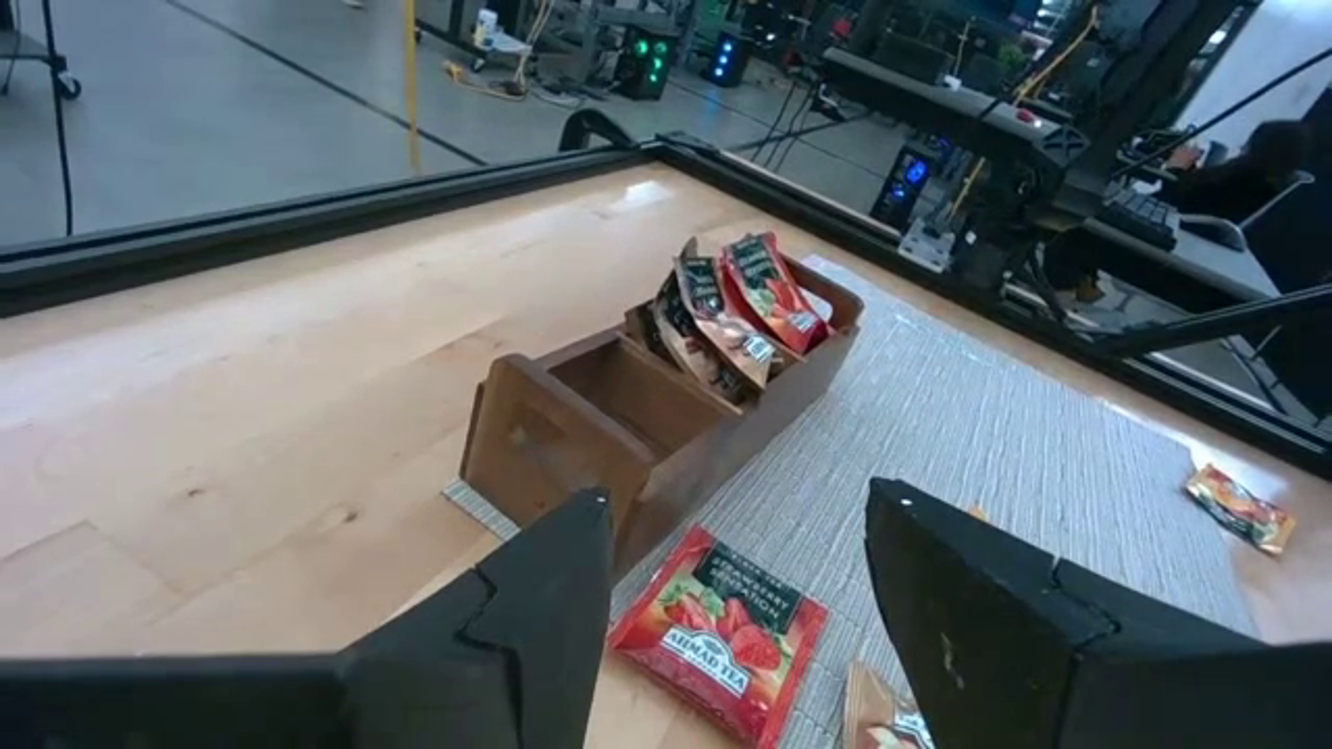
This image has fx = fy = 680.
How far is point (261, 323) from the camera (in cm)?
31.7
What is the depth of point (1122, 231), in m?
1.00
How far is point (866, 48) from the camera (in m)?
1.16
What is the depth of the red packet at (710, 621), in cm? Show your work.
Real size ≈ 6.6 cm
Endpoints: (651, 578), (799, 686)
Size in pixels = √((799 - 651)² + (686 - 578)²) = 183 px
Distance from the camera = focal length × real size / size in pixels = 680 × 6.6 / 183 = 24.5 cm
